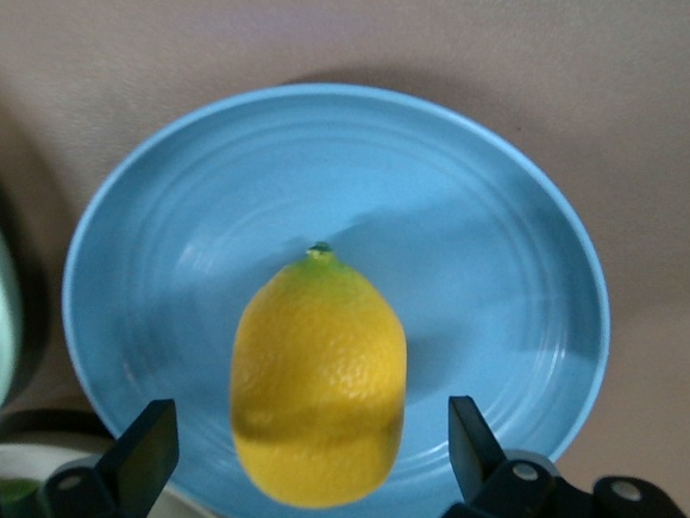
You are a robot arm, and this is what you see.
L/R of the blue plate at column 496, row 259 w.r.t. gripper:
right
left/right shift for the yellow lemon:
right by 3 mm
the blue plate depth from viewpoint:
162 mm
